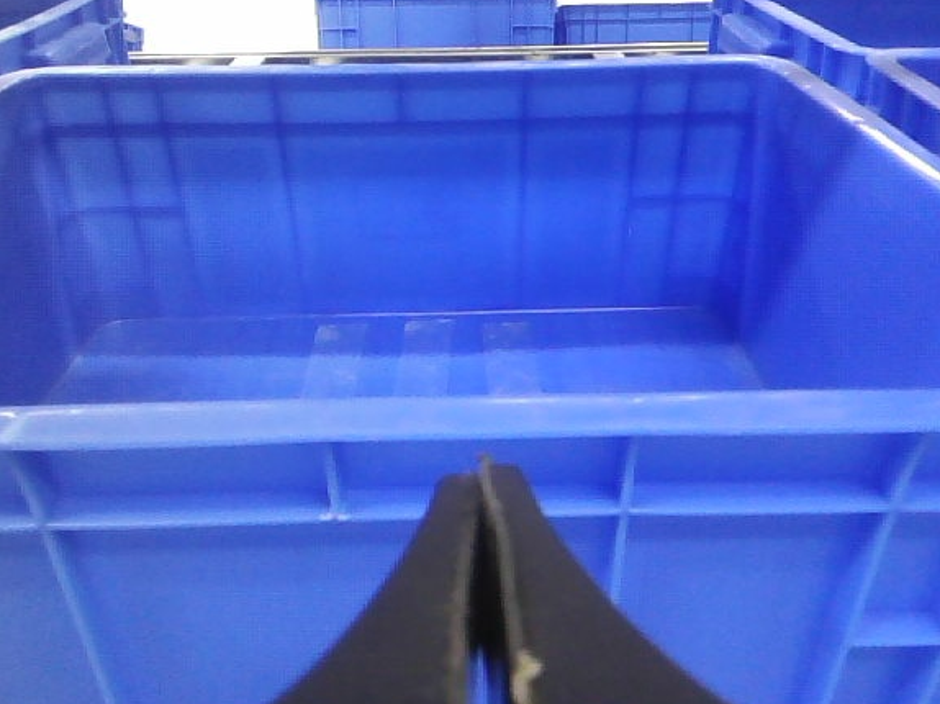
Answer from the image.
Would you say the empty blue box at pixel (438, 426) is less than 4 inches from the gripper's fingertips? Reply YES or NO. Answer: YES
